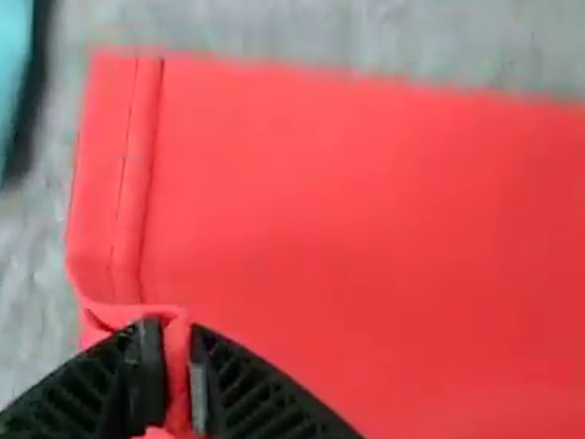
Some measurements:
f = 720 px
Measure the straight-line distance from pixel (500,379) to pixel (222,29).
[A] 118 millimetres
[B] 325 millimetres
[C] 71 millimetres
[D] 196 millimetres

[A]

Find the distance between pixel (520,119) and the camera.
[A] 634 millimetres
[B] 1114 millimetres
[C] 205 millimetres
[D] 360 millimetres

[C]

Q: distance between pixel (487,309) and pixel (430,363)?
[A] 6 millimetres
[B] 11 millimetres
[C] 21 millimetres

[C]

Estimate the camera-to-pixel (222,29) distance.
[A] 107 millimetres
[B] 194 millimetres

[B]

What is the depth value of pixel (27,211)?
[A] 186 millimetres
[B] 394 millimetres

[A]

